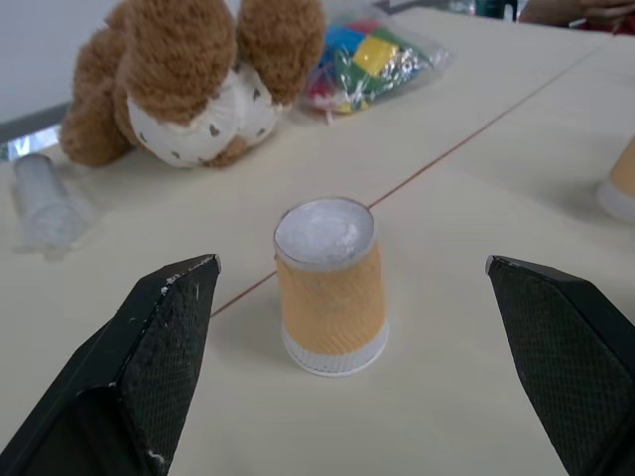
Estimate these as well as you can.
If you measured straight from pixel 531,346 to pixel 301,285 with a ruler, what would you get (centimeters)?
I'd say 12.3 cm.
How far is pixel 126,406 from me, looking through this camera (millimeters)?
It's about 57 mm away.
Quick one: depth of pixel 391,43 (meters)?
Estimated at 0.467 m.
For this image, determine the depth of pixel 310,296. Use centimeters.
Around 19.4 cm.
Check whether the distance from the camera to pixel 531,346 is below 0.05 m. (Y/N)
N
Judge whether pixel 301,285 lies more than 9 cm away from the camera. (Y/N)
Y
